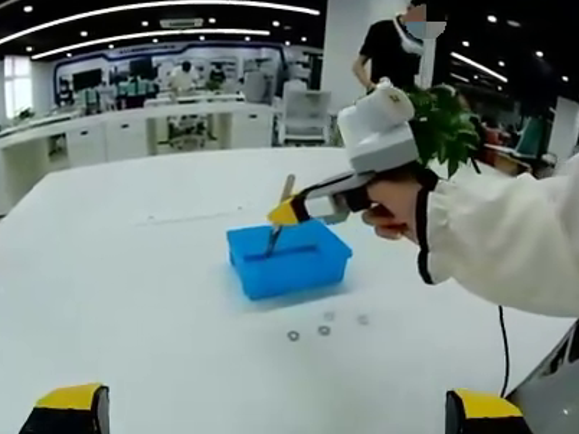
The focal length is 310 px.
**Check whether pixel (193, 33) lies at a greater depth than pixel (29, 173).**
Yep.

**Guess how far pixel (255, 116) is from the lens.**
2.71 m.

**I'd like the distance from the camera to pixel (532, 336).**
0.34 m.

**Next, the distance between pixel (29, 173) and pixel (255, 116).**
2.59 m.

**Distance of pixel (97, 352) from the lens?**
0.29 m.

**Nearer to camera: pixel (183, 142), or pixel (334, 48)?**
Pixel (334, 48).

**What distance is there between pixel (97, 352) and pixel (532, 336)?**
0.63 m.

